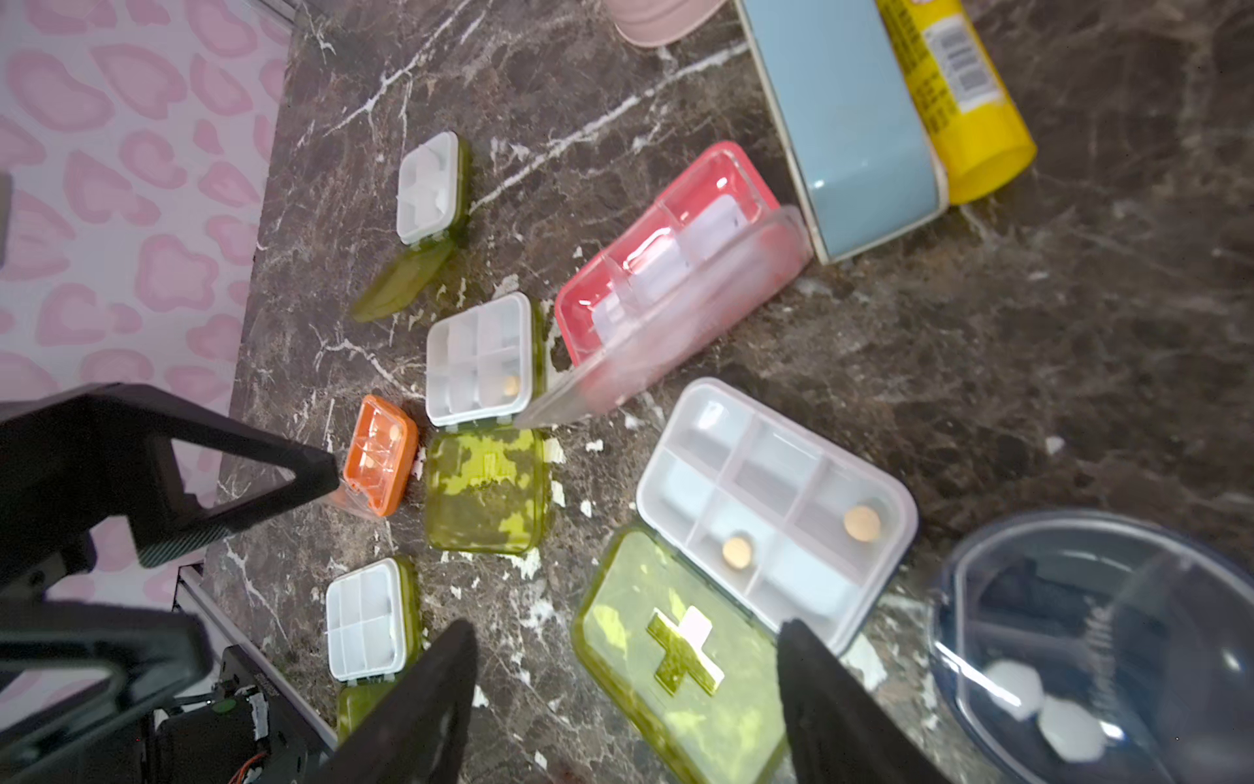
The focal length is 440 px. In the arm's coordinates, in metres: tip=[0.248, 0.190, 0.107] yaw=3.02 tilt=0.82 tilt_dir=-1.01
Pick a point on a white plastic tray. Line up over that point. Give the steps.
White plastic tray: at (773, 502)
Where the gripper would land: (750, 568)
Error right in the image ≈ 0.009 m
Error up in the image ≈ 0.023 m
Image right, in the arm's axes = (cos(yaw), sin(yaw)) = (cos(3.02), sin(3.02)) = (-0.993, 0.121)
Image up, in the arm's axes = (-sin(yaw), cos(yaw)) = (-0.121, -0.993)
Move = error right × image right + error up × image up = 0.009 × (-0.993, 0.121) + 0.023 × (-0.121, -0.993) = (-0.012, -0.022) m
Goal = tip + move = (0.248, 0.190) + (-0.012, -0.022) = (0.236, 0.168) m
Distance to move = √((-0.012)² + (-0.022)²) = 0.025 m
Already lined up (within 0.02 m)? 0.025 ≥ 0.02, so no
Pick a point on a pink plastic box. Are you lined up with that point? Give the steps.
Pink plastic box: at (678, 257)
Where the gripper would land: (750, 568)
Error right in the image ≈ -0.034 m
Error up in the image ≈ 0.126 m
Image right, in the arm's axes = (cos(yaw), sin(yaw)) = (cos(3.02), sin(3.02)) = (-0.993, 0.121)
Image up, in the arm's axes = (-sin(yaw), cos(yaw)) = (-0.121, -0.993)
Move = error right × image right + error up × image up = -0.034 × (-0.993, 0.121) + 0.126 × (-0.121, -0.993) = (0.019, -0.129) m
Goal = tip + move = (0.248, 0.190) + (0.019, -0.129) = (0.267, 0.061) m
Distance to move = √(0.019² + (-0.129)²) = 0.130 m
Lined up (within 0.02 m)? 0.130 ≥ 0.02, so no
